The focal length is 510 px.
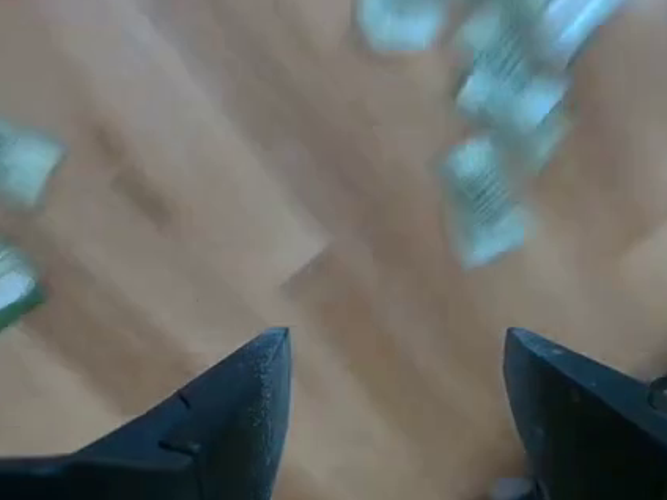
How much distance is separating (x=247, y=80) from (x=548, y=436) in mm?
197

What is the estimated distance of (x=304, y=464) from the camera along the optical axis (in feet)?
0.905

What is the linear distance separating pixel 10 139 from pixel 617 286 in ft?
1.036

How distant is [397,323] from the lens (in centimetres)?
26.9

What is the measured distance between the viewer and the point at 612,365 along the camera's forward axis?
301 millimetres

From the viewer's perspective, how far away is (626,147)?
0.892ft

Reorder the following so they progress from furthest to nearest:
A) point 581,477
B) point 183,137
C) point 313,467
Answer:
point 313,467, point 183,137, point 581,477

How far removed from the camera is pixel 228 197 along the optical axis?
0.788 feet

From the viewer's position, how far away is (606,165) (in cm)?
27.2

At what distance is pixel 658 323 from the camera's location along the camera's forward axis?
0.984 feet

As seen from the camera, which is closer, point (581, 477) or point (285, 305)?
point (581, 477)

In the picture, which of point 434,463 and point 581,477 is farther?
point 434,463

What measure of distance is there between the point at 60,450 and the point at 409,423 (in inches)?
7.01

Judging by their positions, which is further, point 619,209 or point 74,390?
point 619,209

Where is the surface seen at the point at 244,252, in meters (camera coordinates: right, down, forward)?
(-0.042, 0.001, 0.247)

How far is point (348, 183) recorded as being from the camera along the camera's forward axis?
249 millimetres

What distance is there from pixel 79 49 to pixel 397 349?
8.00 inches

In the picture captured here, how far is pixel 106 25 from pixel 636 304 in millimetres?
311

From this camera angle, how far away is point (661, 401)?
0.229 feet

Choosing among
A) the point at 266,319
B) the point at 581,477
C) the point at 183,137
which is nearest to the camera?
the point at 581,477

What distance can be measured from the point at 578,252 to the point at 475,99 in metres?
0.106

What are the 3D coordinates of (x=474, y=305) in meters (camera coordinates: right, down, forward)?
(0.077, 0.030, 0.275)

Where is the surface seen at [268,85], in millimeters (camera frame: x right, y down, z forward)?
(-29, -74, 234)
